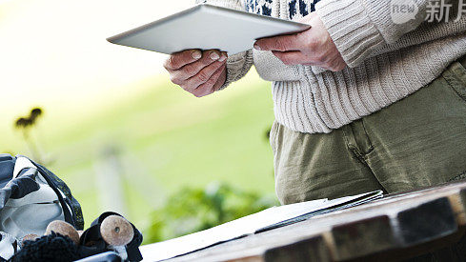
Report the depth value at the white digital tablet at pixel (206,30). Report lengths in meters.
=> 1.59 m
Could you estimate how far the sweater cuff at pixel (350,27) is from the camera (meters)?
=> 1.63 m
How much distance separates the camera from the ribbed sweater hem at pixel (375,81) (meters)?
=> 1.72 m
